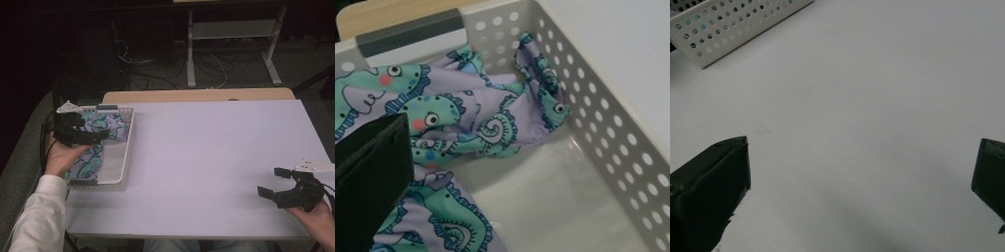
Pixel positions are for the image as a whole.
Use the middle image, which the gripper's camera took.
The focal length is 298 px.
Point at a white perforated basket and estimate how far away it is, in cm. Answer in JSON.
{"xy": [623, 130], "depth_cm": 19.4}
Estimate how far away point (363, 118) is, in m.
0.193
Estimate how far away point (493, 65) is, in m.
0.280
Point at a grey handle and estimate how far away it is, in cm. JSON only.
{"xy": [410, 33], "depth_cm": 22.1}
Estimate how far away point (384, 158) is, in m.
0.072
